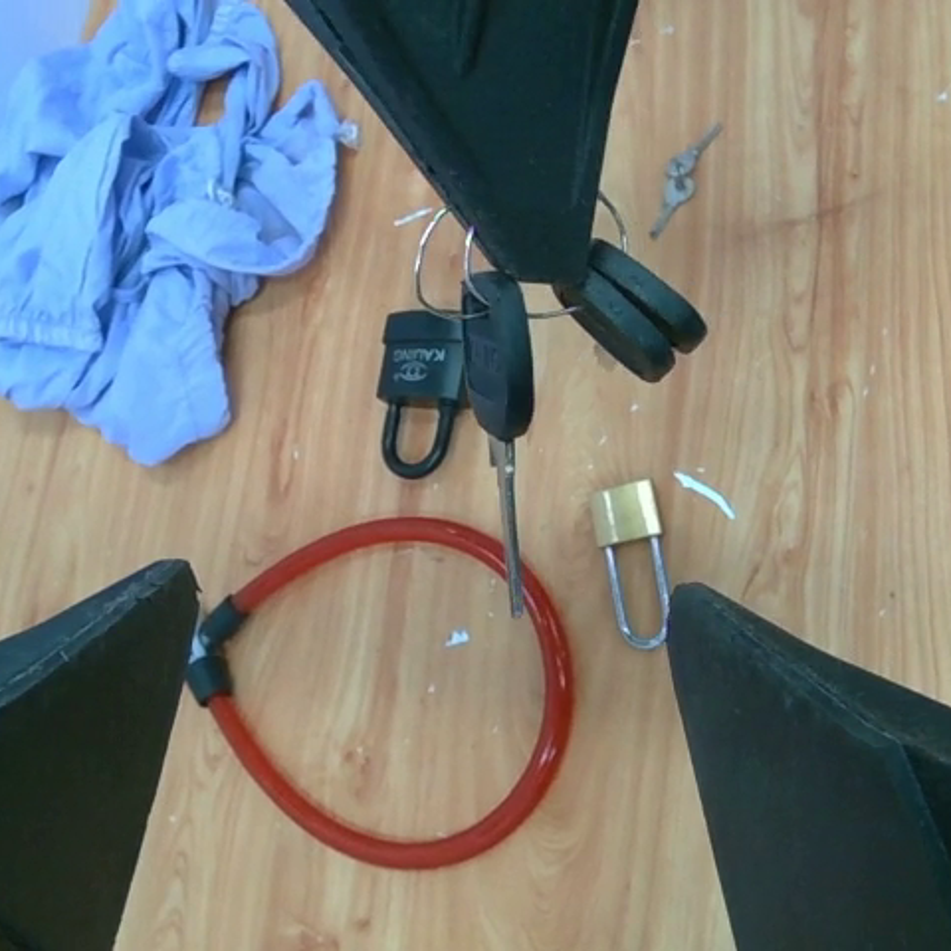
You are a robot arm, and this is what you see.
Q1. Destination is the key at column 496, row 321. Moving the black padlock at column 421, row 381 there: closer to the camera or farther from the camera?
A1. closer

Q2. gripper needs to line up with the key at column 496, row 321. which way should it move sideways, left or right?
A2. right

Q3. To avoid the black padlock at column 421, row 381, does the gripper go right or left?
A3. right

